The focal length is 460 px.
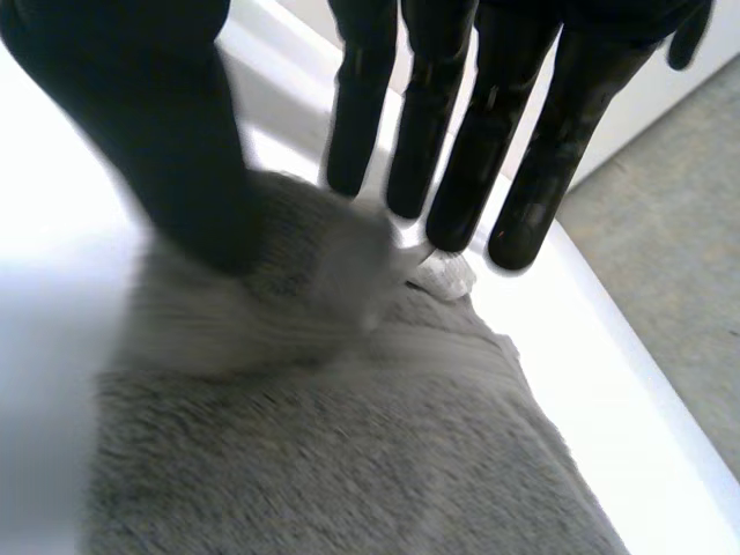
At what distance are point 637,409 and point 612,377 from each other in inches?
1.51

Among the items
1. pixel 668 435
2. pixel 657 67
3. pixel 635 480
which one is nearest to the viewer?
pixel 635 480

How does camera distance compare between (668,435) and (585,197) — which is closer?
(668,435)

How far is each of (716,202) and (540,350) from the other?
1.564 feet

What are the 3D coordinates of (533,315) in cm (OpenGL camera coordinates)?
(16.0, -4.0, -43.5)

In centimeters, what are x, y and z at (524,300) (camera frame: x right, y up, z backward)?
(15.4, -2.6, -44.3)

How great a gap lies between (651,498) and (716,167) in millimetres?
547

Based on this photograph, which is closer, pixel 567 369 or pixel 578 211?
pixel 567 369

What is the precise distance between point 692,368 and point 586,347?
0.249m

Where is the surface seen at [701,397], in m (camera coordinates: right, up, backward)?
(0.439, -0.162, -0.590)

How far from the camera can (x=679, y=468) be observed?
434mm

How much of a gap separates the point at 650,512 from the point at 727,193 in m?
0.524

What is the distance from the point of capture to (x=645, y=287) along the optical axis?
69.0 centimetres

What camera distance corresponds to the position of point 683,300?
2.113 ft

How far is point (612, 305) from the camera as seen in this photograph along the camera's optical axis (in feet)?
2.271

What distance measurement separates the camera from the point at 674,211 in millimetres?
695

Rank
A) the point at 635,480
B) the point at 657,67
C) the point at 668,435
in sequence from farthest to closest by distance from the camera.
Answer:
1. the point at 657,67
2. the point at 668,435
3. the point at 635,480

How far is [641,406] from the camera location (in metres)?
0.480

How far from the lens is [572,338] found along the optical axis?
470 millimetres

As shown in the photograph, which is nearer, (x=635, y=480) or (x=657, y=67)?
(x=635, y=480)

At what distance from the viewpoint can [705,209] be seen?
66.2 cm

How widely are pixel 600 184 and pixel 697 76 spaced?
0.682 feet

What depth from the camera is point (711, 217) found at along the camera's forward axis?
65.2cm
